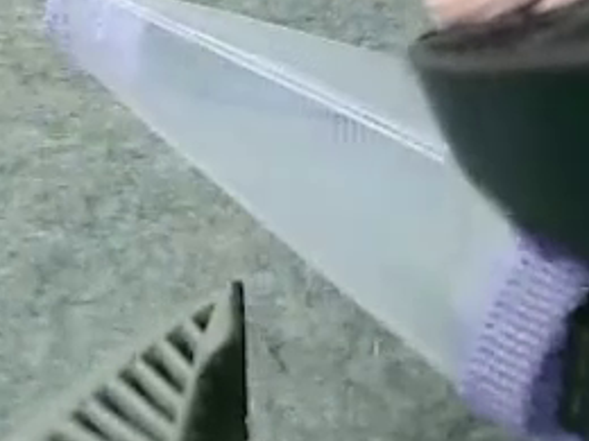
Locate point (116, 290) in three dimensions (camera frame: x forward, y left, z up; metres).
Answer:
(0.311, 0.053, -0.021)

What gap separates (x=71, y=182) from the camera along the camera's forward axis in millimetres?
332

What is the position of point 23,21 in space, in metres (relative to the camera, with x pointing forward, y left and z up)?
(0.368, 0.097, 0.072)

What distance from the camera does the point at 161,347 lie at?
0.12m

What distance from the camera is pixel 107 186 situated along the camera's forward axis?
0.33 meters

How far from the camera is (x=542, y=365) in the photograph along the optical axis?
0.12 m

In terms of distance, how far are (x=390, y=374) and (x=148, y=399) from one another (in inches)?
7.64

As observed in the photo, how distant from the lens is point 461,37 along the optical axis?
9.9cm

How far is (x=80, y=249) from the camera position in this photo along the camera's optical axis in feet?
1.05

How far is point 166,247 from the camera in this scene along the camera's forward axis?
31.8cm

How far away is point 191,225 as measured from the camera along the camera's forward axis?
0.32 meters

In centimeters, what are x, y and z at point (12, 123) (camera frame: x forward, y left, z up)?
(34.4, 9.4, 3.3)

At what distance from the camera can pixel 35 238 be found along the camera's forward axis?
32.2 cm
